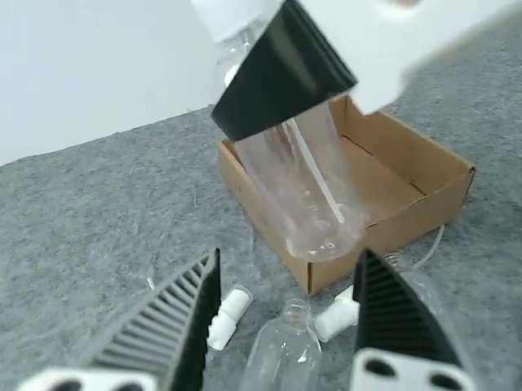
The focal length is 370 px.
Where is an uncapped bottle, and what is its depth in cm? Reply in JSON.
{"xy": [281, 358], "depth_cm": 22.4}
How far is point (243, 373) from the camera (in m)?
0.22
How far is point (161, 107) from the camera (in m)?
0.43
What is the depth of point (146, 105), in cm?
42.1
